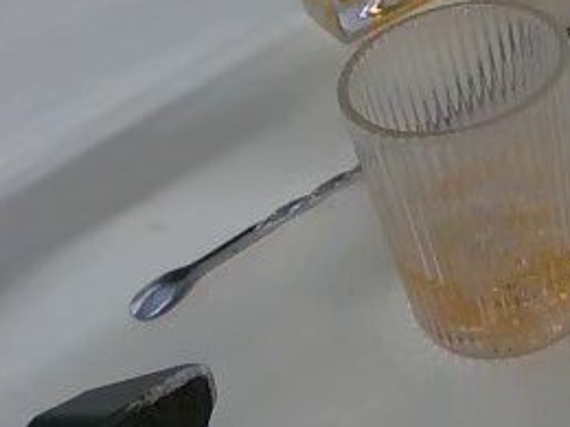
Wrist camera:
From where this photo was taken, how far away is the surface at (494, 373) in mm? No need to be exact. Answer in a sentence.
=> It's 282 millimetres away.
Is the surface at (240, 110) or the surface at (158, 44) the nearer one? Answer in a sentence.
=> The surface at (240, 110) is nearer.
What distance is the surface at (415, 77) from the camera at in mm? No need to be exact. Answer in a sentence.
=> The surface at (415, 77) sits about 281 millimetres away.
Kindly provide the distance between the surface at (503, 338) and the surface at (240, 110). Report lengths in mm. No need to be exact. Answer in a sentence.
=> That's roughly 219 millimetres.
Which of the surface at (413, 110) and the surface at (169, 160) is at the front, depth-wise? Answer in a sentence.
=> The surface at (413, 110) sits closer.
